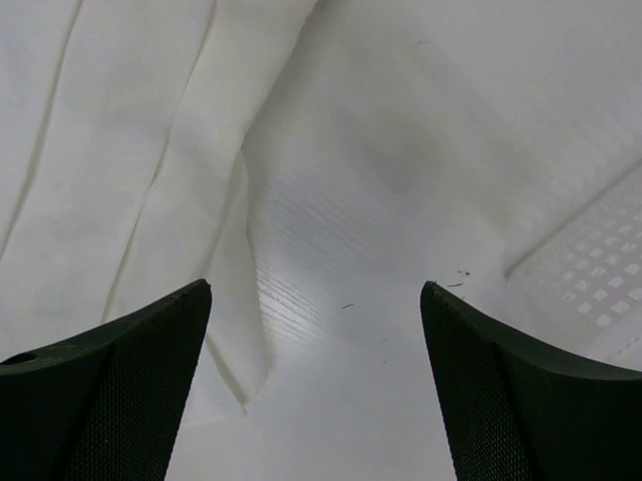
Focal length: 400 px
What's the range from the camera to the surface at (346, 205)? (in centimetres) Tell me briefly.
23.6 centimetres or so.
what depth is the surface at (211, 447) at
(in centimetres) Tell me briefly.
Somewhere near 30.6 centimetres.
From where the camera is, is the surface at (544, 184) the more distant one compared to the surface at (621, 353)?
Yes.
Which is the far one, the surface at (163, 309) or the surface at (247, 424)? Answer in a sentence.
I'd go with the surface at (247, 424).
